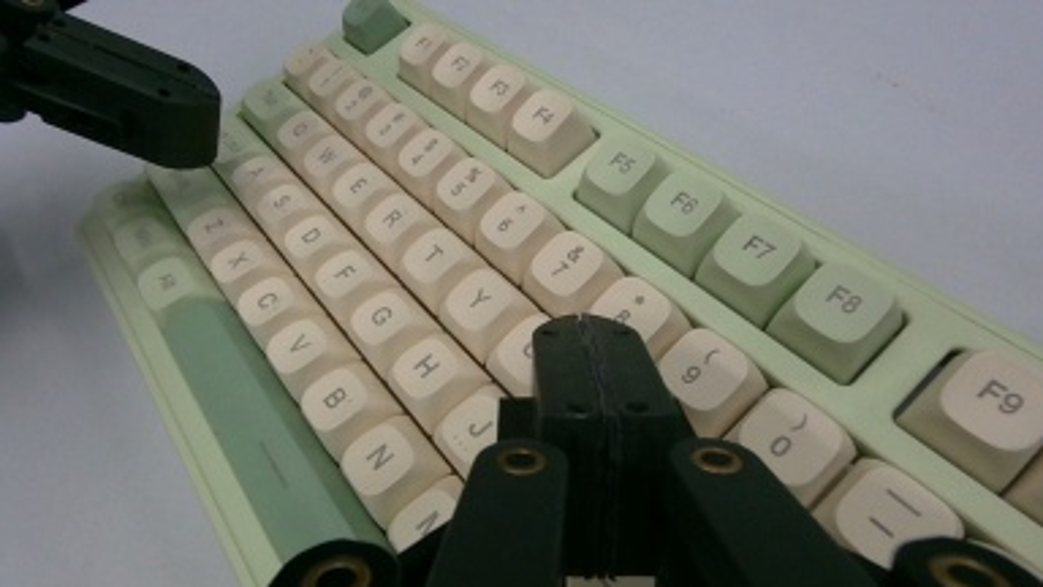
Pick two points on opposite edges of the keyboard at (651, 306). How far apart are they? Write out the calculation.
True size ≈ 21.9 cm
Edges: (108, 293), (979, 315)
Size in the image = √((979 − 108)² + (315 − 293)²) = 871 px
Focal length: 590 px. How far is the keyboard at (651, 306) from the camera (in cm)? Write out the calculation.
Depth = focal length × true size ÷ size in the image = 590 × 21.9 ÷ 871 = 14.8 cm
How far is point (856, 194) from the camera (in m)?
0.168
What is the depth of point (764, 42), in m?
0.211
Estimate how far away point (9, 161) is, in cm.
26.6
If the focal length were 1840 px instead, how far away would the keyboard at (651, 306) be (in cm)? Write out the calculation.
Depth = focal length × true size ÷ size in the image = 1840 × 21.9 ÷ 871 = 46.3 cm
